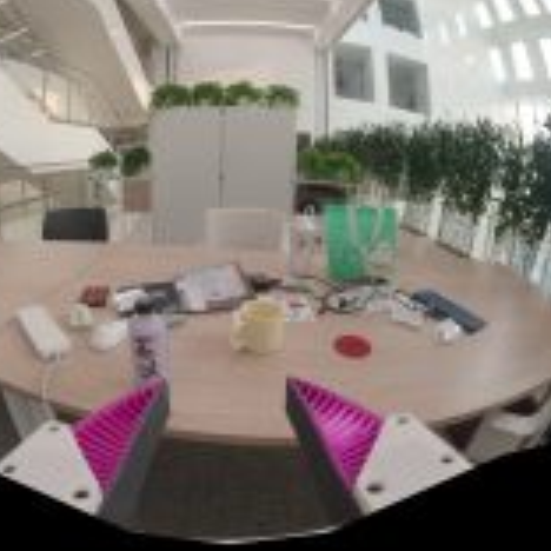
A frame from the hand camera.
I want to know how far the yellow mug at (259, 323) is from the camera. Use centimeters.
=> around 61.4 centimeters
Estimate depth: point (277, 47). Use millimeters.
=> around 6578 millimeters
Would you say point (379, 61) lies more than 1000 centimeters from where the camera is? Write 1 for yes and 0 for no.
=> 0
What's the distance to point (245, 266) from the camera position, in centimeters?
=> around 115.8 centimeters
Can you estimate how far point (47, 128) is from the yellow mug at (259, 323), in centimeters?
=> around 473.8 centimeters
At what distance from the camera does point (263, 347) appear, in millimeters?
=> around 637 millimeters
